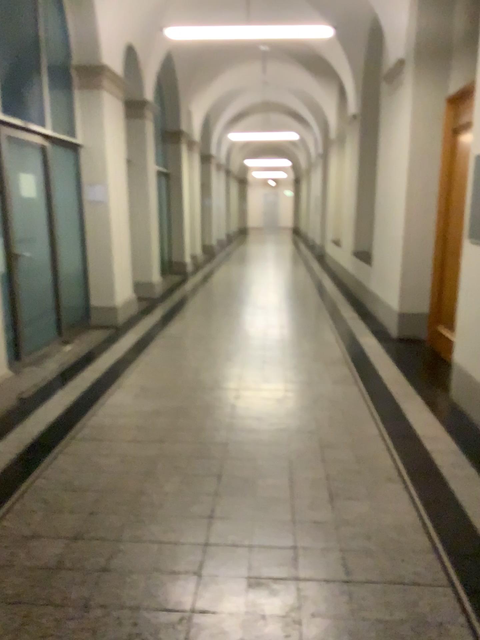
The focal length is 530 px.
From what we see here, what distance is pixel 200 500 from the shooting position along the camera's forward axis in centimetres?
269

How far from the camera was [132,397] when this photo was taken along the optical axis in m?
4.07

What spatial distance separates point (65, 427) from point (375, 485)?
2.04m

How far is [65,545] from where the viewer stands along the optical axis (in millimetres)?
2342

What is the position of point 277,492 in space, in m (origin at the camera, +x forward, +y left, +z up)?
(2.75, -0.20, -0.94)

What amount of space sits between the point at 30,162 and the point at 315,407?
3466 mm

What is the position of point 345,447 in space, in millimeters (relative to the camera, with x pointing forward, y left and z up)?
(3264, -655, -832)

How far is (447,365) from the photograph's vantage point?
15.1 ft

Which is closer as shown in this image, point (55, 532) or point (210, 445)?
point (55, 532)

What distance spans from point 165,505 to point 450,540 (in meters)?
1.35

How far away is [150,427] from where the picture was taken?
3.56m

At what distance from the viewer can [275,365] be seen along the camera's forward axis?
4812mm

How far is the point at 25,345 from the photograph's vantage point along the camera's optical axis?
189 inches

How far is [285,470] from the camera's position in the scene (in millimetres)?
2988

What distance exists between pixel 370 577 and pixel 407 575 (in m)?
0.16

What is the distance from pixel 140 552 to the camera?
229 cm

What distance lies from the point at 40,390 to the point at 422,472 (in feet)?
9.71

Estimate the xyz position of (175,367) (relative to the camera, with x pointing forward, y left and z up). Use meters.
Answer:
(4.74, 0.57, -0.49)

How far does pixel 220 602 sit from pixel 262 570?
0.80ft
